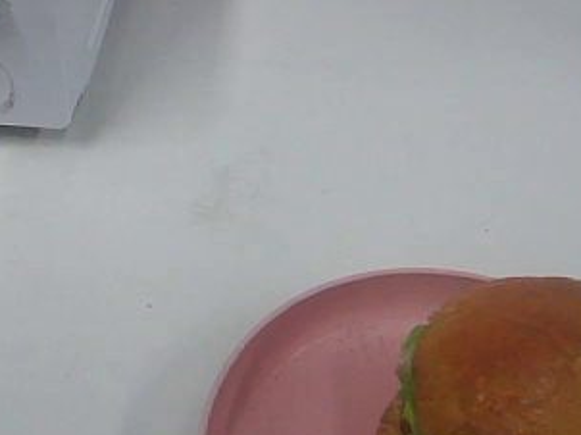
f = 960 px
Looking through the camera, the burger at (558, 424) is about 30 centimetres away.
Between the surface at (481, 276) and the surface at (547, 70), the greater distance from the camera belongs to the surface at (547, 70).
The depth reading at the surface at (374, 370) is 42 centimetres.
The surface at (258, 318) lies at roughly 45 centimetres from the camera.
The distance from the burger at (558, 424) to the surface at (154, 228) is 25 centimetres.
